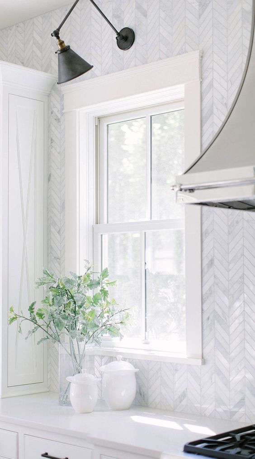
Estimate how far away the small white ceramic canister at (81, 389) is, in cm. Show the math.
Edge pixels: (83, 369), (83, 413)
True span: about 20.2 cm
Span in pixels = 413 - 369 = 44 px
Focal length: about 560 px
Depth = focal length * true span / span in pixels = 560 * 20.2 / 44 = 257.1 cm
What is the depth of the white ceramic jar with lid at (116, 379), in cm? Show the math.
Edge pixels: (119, 355), (119, 410)
True span: about 25.6 cm
Span in pixels = 410 - 355 = 55 px
Depth = focal length * true span / span in pixels = 560 * 25.6 / 55 = 260.7 cm
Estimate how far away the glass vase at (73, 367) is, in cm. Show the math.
Edge pixels: (69, 339), (69, 404)
True span: about 31.9 cm
Span in pixels = 404 - 339 = 65 px
Depth = focal length * true span / span in pixels = 560 * 31.9 / 65 = 274.8 cm
